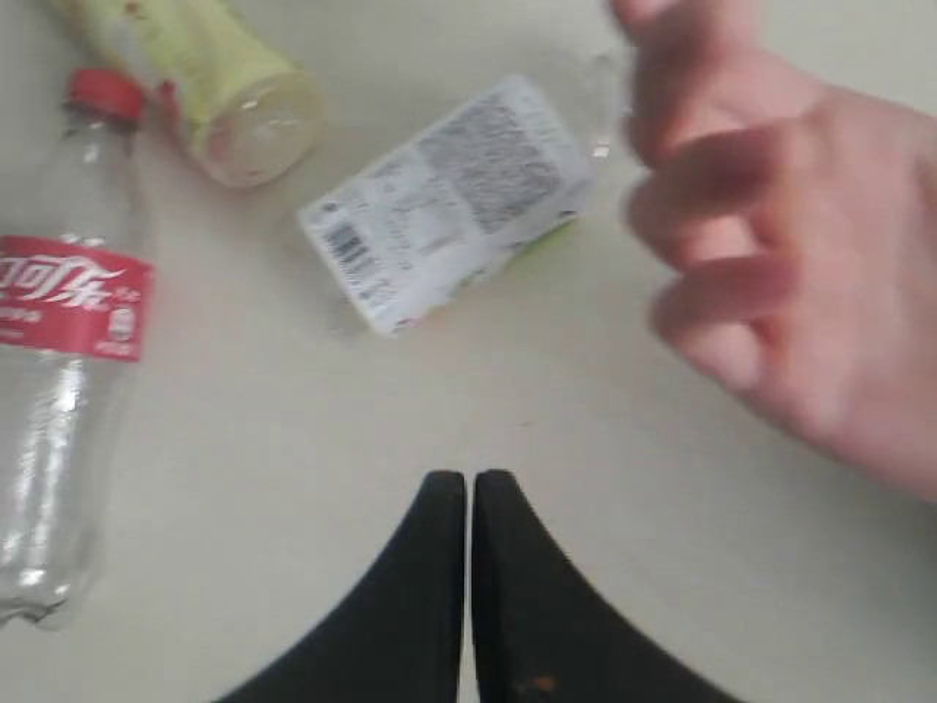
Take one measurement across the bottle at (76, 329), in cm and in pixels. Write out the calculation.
Real size ≈ 23.7 cm
Opposite edges: (76, 73), (76, 604)
Apparent size = 604 - 73 = 531 px
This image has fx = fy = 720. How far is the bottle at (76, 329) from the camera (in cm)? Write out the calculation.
Depth = focal length · real size / apparent size = 720 · 23.7 / 531 = 32.1 cm
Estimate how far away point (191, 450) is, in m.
0.344
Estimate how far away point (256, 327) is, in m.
0.351
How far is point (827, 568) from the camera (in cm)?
31.5
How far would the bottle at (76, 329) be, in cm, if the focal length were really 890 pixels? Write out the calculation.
Depth = focal length · real size / apparent size = 890 · 23.7 / 531 = 39.7 cm
